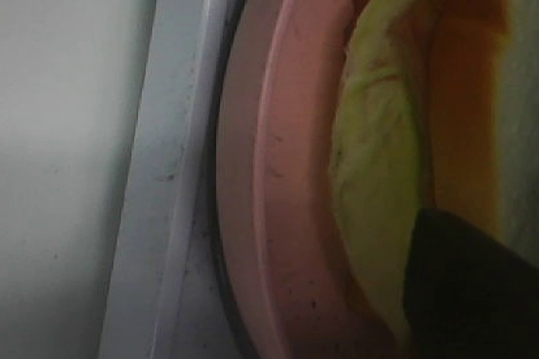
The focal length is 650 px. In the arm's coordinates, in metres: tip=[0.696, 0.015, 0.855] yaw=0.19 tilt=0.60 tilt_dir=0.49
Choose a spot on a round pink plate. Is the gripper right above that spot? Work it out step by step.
Round pink plate: pixel (330, 355)
Spot straight below the gripper: (3, 133)
Gap right in the picture ~ 0.076 m
Gap up in the picture ~ -0.067 m
Picture right, in the arm's axes = (cos(yaw), sin(yaw)) = (cos(0.19), sin(0.19)) = (0.982, 0.189)
Picture up, in the arm's axes = (-sin(yaw), cos(yaw)) = (-0.189, 0.982)
Move = gap right * picture right + gap up * picture up = 0.076 * (0.982, 0.189) + (-0.067) * (-0.189, 0.982) = (0.087, -0.051) m
Goal = tip + move = (0.696, 0.015) + (0.087, -0.051) = (0.783, -0.036) m
Distance to move = sqrt(0.087**2 + (-0.051)**2) = 0.101 m
Lined up (within 0.02 m)? 0.101 >= 0.02, so no
